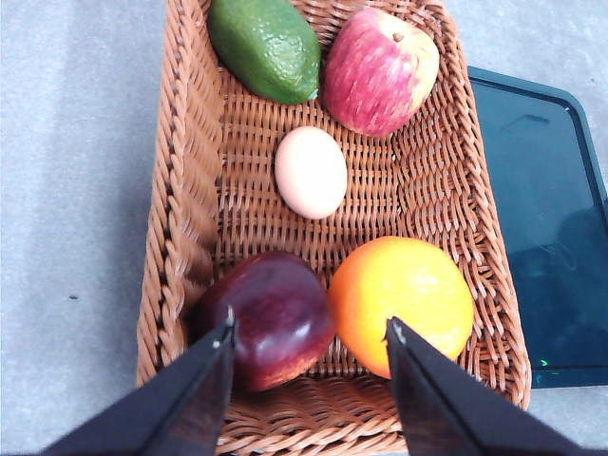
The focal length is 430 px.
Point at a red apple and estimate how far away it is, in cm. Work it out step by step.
Position in the image: (383, 61)
Edge pixels: (351, 128), (404, 22)
Size in the image = sqrt((404 - 351)**2 + (128 - 22)**2) = 119 px
True size ~ 7.5 cm
Depth = focal length * true size / size in the image = 430 * 7.5 / 119 = 27.1 cm
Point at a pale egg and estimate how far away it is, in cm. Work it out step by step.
Position in the image: (311, 175)
Edge pixels: (311, 126), (311, 218)
Size in the image = 218 - 126 = 92 px
True size ~ 5.7 cm
Depth = focal length * true size / size in the image = 430 * 5.7 / 92 = 26.6 cm
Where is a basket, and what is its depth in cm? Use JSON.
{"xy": [419, 182], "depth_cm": 30.1}
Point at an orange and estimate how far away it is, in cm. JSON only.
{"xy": [402, 277], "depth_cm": 21.9}
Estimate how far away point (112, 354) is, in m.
0.226
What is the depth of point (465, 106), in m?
0.289
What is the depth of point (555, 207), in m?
0.375
